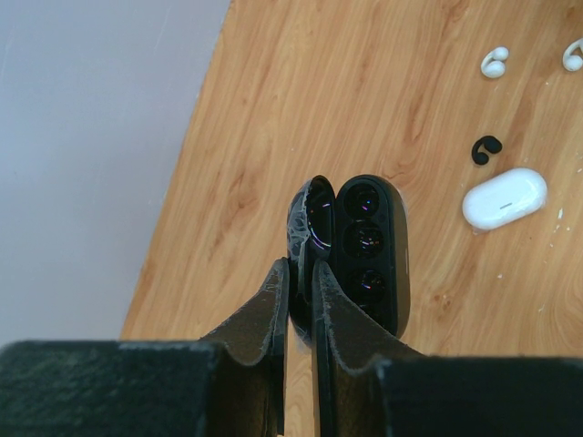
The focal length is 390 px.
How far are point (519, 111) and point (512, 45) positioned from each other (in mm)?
66

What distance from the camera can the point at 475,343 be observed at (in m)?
0.338

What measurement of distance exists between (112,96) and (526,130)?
0.470m

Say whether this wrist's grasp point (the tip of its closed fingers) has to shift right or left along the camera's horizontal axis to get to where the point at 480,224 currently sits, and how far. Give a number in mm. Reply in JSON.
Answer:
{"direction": "right", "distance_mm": 158}

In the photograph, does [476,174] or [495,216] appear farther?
[476,174]

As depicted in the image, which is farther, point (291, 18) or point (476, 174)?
point (291, 18)

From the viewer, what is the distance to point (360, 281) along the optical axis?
13.9cm

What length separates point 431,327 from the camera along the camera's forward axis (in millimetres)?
361

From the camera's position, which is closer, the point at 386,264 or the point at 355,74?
the point at 386,264

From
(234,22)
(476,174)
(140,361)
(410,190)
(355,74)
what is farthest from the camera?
(234,22)

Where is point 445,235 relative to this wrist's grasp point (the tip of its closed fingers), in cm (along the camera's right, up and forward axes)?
(14.2, 0.3, 21.6)

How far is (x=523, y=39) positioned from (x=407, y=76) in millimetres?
109

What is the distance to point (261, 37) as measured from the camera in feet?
1.767

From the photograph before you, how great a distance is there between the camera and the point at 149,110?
54.9cm

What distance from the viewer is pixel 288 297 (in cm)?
10.5

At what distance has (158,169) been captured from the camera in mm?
588

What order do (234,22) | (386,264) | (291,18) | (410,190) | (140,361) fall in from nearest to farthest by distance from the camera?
1. (140,361)
2. (386,264)
3. (410,190)
4. (291,18)
5. (234,22)

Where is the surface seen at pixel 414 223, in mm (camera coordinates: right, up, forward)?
(121, -5, 384)

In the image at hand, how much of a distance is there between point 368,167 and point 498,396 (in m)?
0.401

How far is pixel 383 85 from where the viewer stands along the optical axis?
425 mm

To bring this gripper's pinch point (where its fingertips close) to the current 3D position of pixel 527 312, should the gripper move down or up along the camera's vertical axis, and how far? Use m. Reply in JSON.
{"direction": "down", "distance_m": 0.060}

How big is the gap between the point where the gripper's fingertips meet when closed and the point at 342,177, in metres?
0.300

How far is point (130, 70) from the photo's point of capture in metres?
0.513

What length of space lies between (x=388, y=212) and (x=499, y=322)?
0.253 meters

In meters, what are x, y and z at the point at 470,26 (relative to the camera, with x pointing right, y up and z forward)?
(0.176, 0.188, 0.379)

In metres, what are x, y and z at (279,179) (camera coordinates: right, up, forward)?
(-0.015, 0.048, 0.487)

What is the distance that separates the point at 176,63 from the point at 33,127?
0.666 ft
